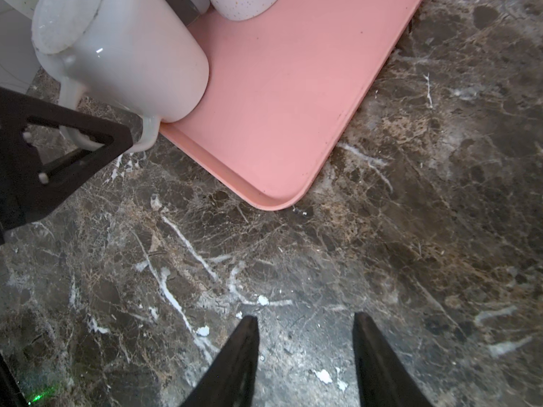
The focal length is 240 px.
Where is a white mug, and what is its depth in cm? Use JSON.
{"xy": [113, 42], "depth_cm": 15.7}
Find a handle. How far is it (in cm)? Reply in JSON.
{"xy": [72, 90], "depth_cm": 16.3}
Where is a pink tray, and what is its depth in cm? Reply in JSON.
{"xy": [297, 61], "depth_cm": 20.7}
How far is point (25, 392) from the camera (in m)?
0.25
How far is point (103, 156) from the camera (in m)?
0.17
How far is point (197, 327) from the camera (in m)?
0.20
